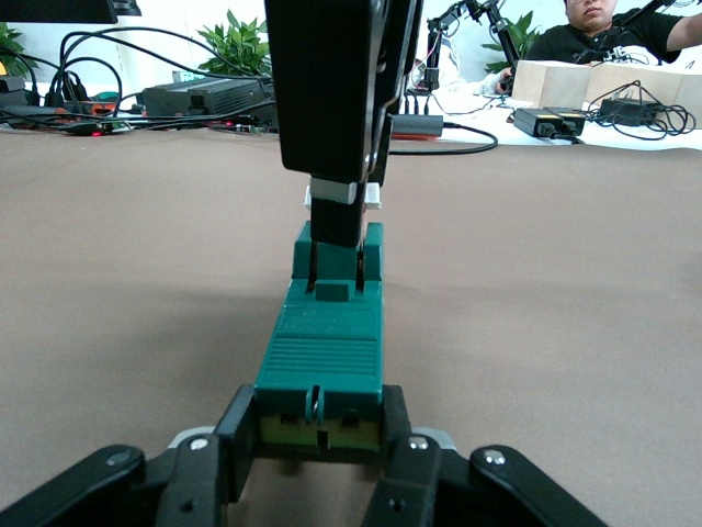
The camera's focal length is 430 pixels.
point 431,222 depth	343 millimeters
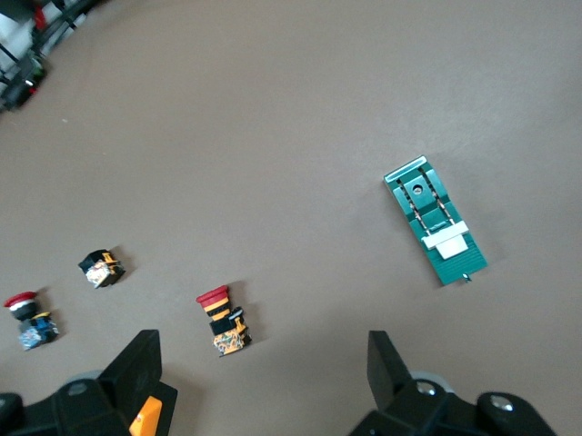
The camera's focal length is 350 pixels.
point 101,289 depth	490 millimeters
